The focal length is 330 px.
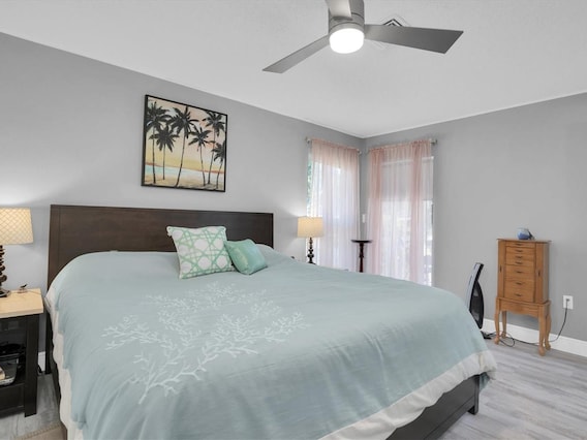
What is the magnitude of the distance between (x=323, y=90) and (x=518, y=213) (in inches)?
96.3

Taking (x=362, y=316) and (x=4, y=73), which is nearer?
(x=362, y=316)

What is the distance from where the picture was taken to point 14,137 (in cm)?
241

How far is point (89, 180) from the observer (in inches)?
107

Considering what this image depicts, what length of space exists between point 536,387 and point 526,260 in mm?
1218

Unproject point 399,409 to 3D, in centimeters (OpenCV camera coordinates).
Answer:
(43, 77, 134)

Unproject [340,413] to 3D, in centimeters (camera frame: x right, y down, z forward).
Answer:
(16, 67, 114)

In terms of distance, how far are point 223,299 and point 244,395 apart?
0.87m

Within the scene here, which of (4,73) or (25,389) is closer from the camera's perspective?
(25,389)

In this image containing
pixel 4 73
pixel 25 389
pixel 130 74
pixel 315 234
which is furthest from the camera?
pixel 315 234

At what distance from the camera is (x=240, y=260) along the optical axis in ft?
8.59

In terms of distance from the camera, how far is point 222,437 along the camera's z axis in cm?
89

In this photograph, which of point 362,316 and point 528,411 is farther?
point 528,411

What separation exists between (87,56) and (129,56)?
35 centimetres

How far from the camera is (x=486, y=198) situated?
3766 mm

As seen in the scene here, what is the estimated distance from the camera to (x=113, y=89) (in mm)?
2797

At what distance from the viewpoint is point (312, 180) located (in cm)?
428

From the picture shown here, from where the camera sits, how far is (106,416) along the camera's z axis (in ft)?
2.93

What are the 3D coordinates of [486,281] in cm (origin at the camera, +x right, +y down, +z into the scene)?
(219, 70, 374)

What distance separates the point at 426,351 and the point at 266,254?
1836mm

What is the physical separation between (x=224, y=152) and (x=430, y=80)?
6.84 ft

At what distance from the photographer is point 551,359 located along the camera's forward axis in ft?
9.70

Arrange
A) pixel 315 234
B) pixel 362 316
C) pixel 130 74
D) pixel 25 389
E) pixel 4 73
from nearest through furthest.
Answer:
pixel 362 316
pixel 25 389
pixel 4 73
pixel 130 74
pixel 315 234
